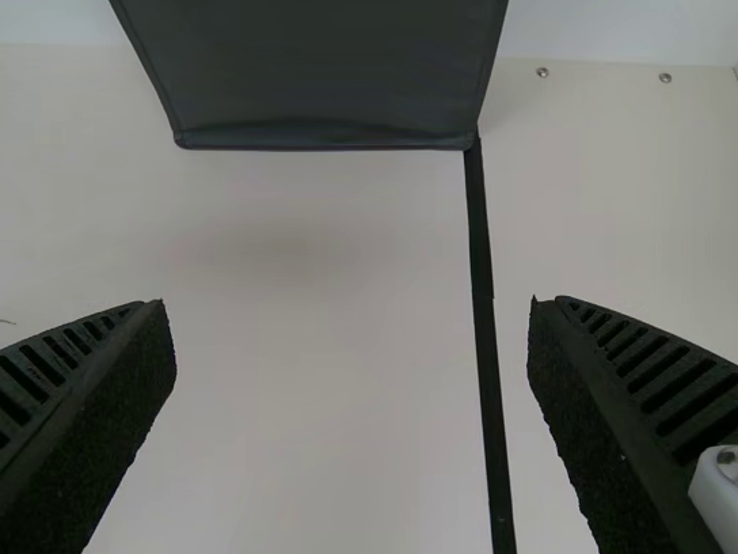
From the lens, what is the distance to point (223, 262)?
48.0 centimetres

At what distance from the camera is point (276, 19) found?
0.389 metres

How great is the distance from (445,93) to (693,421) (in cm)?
43.7

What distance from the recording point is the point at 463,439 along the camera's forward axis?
1.366ft

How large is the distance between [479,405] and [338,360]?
0.121m

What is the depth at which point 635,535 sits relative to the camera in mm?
69

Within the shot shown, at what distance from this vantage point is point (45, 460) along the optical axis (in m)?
0.072

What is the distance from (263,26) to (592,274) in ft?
1.135

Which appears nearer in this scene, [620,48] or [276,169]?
[276,169]

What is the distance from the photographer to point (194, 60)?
43.6 cm

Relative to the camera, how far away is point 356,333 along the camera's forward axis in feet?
1.485

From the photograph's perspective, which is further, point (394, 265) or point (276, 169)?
point (276, 169)

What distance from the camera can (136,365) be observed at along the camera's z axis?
100 mm

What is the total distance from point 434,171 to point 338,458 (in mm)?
283

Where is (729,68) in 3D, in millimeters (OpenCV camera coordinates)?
(415, -240, 593)

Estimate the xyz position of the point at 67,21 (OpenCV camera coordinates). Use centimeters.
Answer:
(-31.6, -26.8, 56.6)

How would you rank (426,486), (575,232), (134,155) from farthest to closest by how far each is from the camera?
(134,155), (575,232), (426,486)

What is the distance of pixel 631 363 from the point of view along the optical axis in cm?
8.8

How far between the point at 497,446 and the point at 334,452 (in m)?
0.127

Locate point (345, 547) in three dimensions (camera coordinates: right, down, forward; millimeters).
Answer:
(-17, 196, 383)

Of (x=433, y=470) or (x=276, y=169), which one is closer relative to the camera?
(x=433, y=470)

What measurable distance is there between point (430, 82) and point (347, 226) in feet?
0.479

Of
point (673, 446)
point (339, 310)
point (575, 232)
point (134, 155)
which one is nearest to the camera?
point (673, 446)
